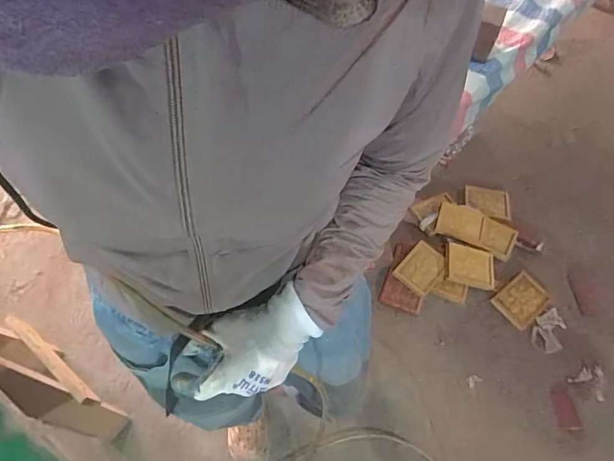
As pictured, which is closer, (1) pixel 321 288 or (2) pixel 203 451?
(1) pixel 321 288

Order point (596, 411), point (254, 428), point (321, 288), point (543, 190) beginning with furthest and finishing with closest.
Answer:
point (543, 190)
point (596, 411)
point (254, 428)
point (321, 288)

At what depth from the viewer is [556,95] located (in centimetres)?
201.7

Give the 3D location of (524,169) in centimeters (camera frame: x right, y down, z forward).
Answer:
(100.9, -28.1, 195.8)

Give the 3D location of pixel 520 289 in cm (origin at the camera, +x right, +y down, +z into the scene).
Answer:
(73.0, 20.4, 144.7)

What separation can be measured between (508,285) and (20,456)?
143.9 cm

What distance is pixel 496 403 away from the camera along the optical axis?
1292 mm

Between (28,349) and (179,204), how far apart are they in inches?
42.09

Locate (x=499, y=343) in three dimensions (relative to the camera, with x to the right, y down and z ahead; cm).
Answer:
(63.1, 37.0, 138.4)

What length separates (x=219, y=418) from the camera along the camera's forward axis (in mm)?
838

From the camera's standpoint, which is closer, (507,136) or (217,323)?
(217,323)

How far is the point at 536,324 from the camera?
1392mm

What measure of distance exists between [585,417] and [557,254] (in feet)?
2.030

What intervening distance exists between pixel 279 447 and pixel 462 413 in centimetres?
55.0

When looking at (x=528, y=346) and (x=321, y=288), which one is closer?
(x=321, y=288)

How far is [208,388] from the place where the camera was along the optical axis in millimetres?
410

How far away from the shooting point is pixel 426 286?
4.686 ft

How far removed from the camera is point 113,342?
0.544m

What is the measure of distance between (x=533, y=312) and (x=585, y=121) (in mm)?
1032

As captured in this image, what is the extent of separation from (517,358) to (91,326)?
1.370m

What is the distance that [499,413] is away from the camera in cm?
127.8

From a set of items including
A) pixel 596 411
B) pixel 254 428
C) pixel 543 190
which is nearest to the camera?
pixel 254 428

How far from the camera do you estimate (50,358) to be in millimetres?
1068
